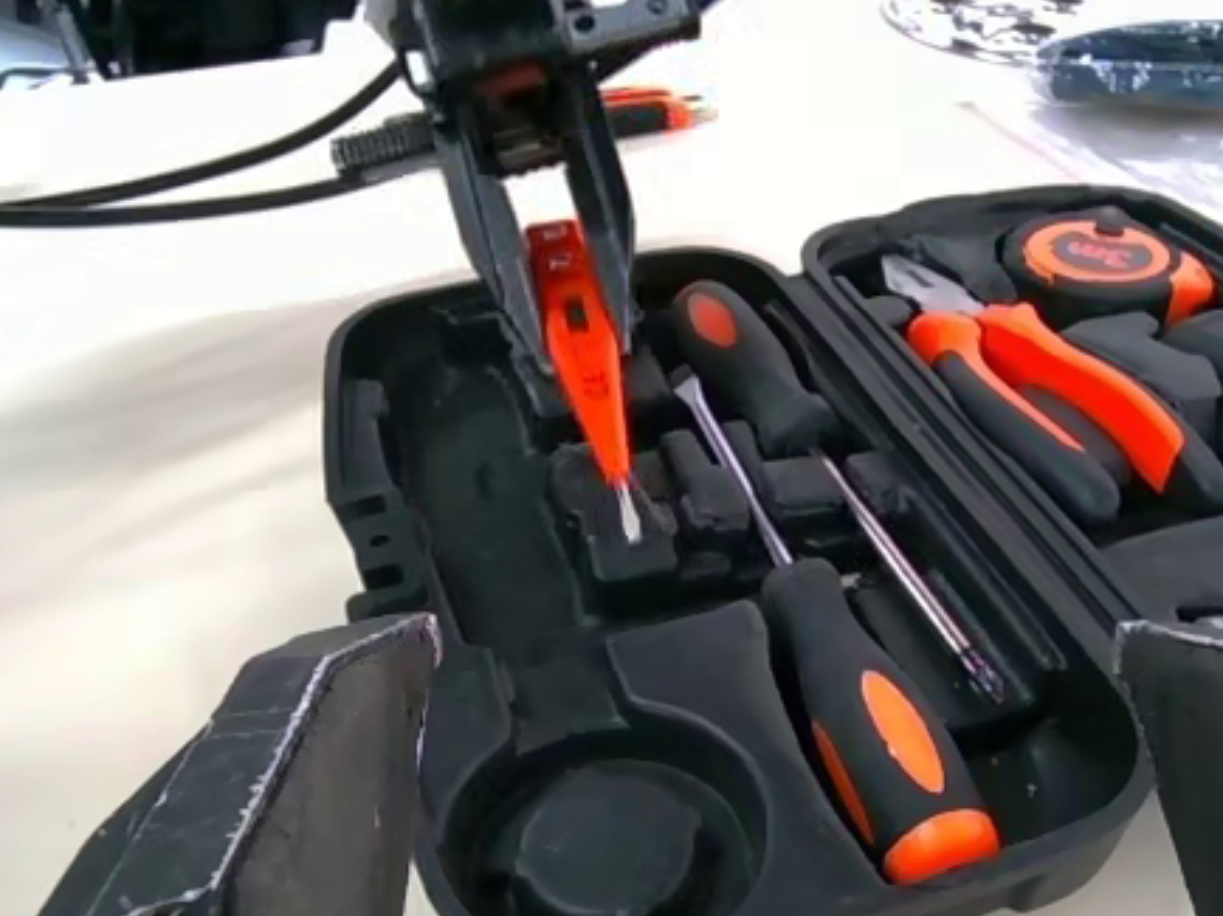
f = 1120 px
For the orange-black handle @ (891, 759), the width is 2 centimeters.
Judging by eye, the orange-black handle @ (891, 759) is 21 centimeters from the camera.
